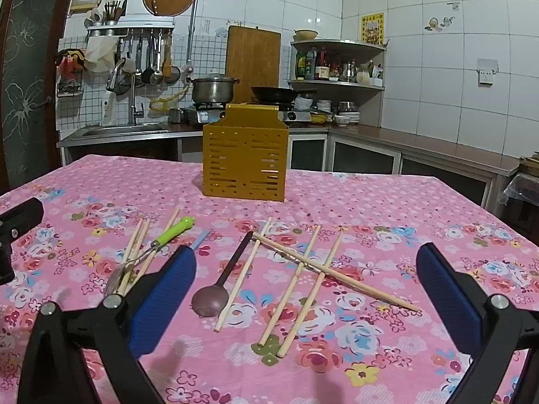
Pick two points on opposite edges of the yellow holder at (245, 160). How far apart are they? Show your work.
True size ≈ 15.4 cm
Edge pixels: (202, 148), (288, 154)
Apparent size = √((288 − 202)² + (154 − 148)²) = 86 px
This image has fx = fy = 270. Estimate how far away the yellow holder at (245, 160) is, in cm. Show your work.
Distance from the camera = focal length × true size ÷ apparent size = 270 × 15.4 ÷ 86 = 48.3 cm
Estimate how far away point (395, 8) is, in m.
1.753
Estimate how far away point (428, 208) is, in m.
0.491
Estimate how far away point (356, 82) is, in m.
1.913
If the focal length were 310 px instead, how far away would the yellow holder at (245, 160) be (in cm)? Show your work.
Distance from the camera = focal length × true size ÷ apparent size = 310 × 15.4 ÷ 86 = 55.5 cm
